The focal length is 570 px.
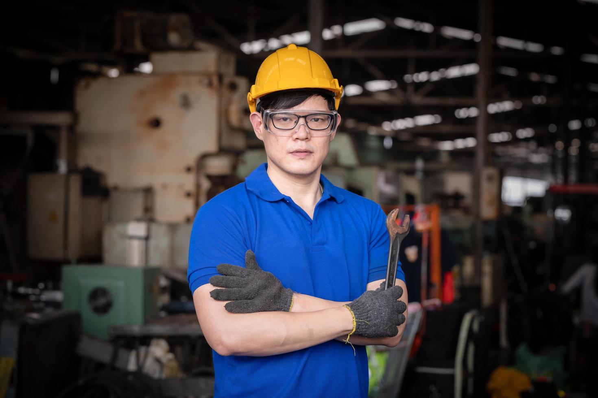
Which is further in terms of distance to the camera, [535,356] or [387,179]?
[387,179]

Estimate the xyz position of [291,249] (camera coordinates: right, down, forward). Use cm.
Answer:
(-2, 11, 129)

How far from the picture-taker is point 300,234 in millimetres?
1315

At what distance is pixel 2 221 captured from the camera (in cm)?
353

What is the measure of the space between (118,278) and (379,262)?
1.96 m

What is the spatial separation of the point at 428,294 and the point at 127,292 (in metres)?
2.07

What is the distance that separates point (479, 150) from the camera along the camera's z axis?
6.29 meters

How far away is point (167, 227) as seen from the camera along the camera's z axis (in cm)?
348

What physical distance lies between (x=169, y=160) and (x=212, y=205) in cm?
241

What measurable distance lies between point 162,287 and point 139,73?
1397mm

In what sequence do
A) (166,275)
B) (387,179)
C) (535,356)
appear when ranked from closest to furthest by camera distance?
1. (166,275)
2. (535,356)
3. (387,179)

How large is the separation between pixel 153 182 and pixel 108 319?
0.96 metres

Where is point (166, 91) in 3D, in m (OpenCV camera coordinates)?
(-0.83, -0.68, 3.60)

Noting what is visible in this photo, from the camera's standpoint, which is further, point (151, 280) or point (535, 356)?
point (535, 356)

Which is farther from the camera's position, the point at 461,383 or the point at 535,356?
the point at 535,356

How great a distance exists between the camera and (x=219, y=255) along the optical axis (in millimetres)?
1228

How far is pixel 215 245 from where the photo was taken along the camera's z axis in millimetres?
1236

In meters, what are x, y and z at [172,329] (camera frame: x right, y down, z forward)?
(-0.64, 0.66, 2.88)

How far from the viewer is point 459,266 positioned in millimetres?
5594

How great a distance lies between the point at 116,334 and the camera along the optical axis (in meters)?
2.95

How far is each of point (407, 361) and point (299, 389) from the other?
6.89 ft

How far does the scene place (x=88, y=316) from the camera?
3.09m

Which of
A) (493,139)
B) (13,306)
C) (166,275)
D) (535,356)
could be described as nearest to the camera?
(13,306)
